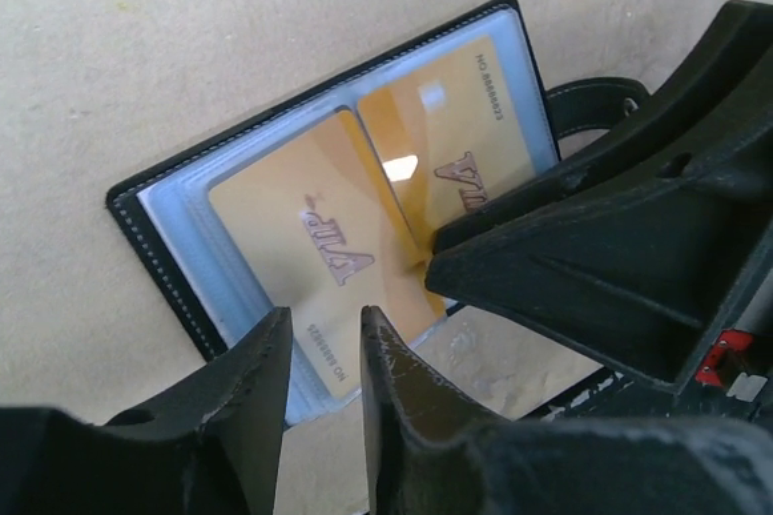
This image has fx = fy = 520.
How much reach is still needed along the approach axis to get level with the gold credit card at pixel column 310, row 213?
0.037 meters

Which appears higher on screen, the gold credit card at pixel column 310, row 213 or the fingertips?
the gold credit card at pixel column 310, row 213

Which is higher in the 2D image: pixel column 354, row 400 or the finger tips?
the finger tips

